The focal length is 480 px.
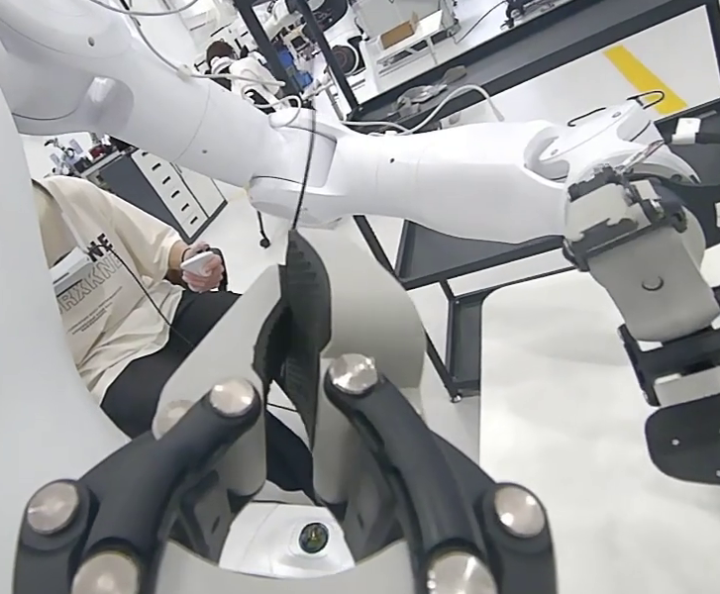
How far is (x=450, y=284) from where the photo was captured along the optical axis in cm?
144.5

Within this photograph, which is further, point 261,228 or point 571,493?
point 261,228

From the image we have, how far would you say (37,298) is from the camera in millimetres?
282

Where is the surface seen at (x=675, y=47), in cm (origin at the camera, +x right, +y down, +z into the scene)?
(127.9, -99.5, 188.0)

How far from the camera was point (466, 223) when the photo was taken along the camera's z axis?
0.395 metres

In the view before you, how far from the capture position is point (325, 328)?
87mm

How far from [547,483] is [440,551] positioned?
0.379 m

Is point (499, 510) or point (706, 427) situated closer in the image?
point (499, 510)

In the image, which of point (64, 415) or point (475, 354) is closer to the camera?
point (64, 415)

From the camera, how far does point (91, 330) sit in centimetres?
86.8

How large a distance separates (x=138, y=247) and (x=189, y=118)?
1.908 ft

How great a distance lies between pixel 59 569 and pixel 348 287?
0.188ft

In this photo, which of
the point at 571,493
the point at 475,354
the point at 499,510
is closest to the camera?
the point at 499,510

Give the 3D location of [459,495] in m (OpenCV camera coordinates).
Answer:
(0.013, 0.026, 0.069)

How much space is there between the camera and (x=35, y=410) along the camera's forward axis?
0.305 meters

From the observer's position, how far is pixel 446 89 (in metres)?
0.787

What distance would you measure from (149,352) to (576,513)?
0.781 meters

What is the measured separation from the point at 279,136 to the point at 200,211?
84.48 inches

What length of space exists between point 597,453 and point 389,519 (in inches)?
15.07

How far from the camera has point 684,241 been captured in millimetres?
223

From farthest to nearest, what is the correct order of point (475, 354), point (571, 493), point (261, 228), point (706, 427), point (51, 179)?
point (261, 228), point (475, 354), point (51, 179), point (571, 493), point (706, 427)

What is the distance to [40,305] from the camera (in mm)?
285

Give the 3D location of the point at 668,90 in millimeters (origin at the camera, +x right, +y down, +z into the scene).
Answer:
(1093, -720, 1676)
